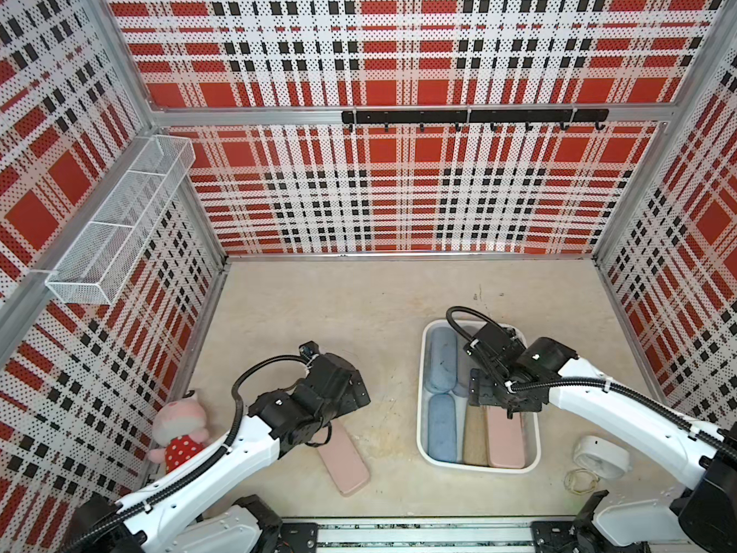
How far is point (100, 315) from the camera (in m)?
0.77
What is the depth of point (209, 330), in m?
1.08
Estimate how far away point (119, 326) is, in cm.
82.7
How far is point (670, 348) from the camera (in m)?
0.97
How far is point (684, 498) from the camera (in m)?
0.50
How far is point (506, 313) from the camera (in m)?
1.09
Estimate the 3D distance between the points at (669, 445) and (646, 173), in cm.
81.1
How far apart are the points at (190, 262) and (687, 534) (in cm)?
118.3
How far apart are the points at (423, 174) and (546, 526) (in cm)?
85.0
